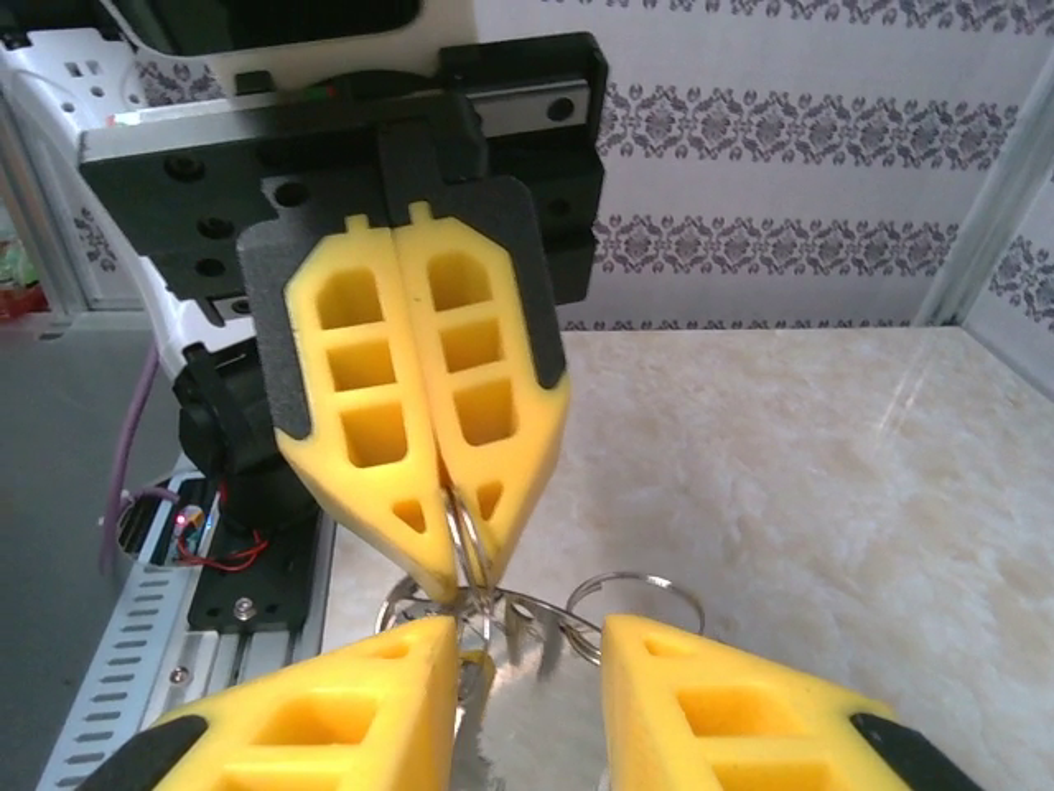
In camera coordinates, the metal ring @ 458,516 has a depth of 0.110 meters.
